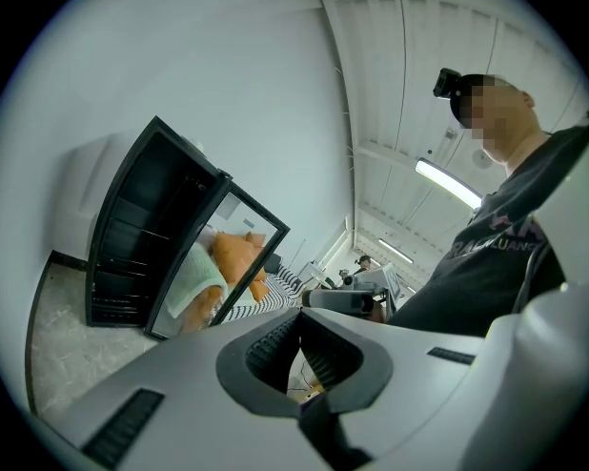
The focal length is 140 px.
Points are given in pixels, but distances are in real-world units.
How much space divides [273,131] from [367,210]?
10.525ft

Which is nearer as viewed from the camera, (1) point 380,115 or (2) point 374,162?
(1) point 380,115

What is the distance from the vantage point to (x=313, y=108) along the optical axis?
124.7cm

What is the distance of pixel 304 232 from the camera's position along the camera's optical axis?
254.5cm

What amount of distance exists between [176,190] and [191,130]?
0.45 meters

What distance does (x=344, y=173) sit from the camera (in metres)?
2.46

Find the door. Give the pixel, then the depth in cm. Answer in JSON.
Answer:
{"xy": [220, 267], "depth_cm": 80.5}

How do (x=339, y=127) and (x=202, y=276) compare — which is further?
(x=339, y=127)

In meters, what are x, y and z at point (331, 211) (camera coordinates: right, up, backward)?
(0.761, 0.507, -2.906)

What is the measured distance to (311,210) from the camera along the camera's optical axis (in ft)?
7.63

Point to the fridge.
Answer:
[132, 238]

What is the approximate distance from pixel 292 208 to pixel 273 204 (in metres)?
0.37

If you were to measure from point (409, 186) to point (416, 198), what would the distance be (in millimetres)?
301

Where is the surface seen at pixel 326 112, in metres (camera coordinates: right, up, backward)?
(0.375, 1.476, -1.398)

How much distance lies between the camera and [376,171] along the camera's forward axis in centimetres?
234.3

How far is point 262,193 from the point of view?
145.8cm

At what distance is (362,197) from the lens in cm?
343.1

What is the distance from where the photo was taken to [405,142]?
1464 millimetres

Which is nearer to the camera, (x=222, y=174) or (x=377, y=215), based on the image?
(x=222, y=174)
